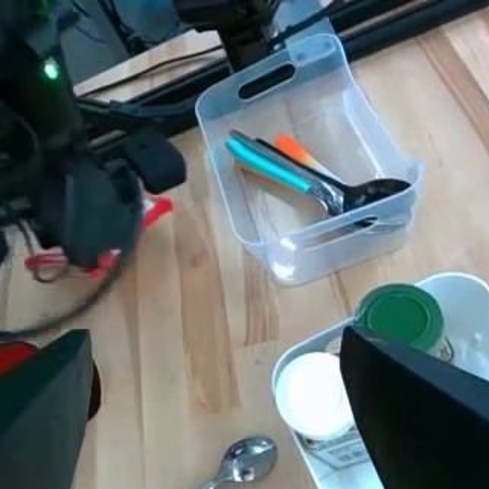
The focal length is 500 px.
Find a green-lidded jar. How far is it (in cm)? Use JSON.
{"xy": [398, 313], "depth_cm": 26.1}
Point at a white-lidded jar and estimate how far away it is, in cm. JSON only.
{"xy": [310, 390], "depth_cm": 26.1}
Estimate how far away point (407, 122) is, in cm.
45.3
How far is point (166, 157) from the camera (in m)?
0.38
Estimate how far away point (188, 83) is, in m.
0.58
